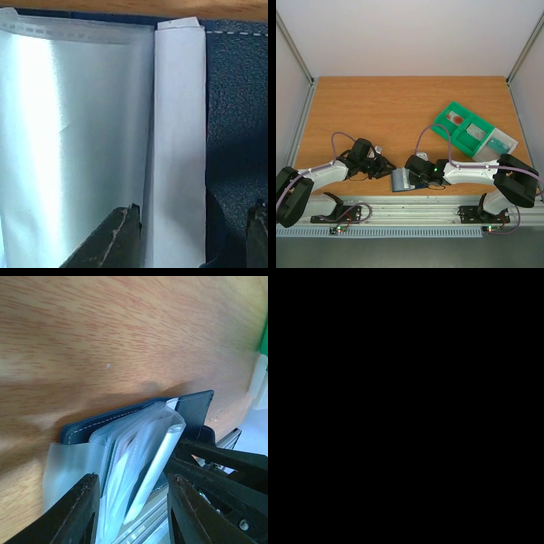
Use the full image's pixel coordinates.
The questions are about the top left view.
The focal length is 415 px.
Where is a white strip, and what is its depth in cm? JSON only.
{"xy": [178, 128], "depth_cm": 10.0}
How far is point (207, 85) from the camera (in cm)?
9.8
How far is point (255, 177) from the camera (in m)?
0.098
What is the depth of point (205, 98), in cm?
9.8
